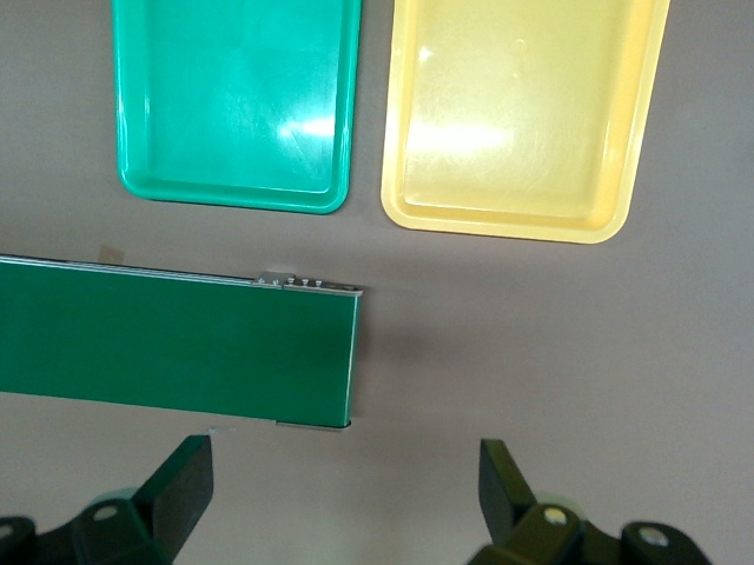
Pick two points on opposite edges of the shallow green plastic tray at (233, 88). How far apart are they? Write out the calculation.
True size: about 25.3 cm
Edge pixels: (116, 107), (352, 107)
Size in pixels = 352 - 116 = 236 px
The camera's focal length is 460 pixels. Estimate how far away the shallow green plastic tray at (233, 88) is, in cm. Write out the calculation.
Distance from the camera = focal length * true size / size in pixels = 460 * 25.3 / 236 = 49.3 cm
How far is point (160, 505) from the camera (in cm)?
11.5
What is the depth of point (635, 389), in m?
0.555
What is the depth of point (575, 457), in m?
0.578
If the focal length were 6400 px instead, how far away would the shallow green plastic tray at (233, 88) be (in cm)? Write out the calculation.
Distance from the camera = focal length * true size / size in pixels = 6400 * 25.3 / 236 = 686.1 cm
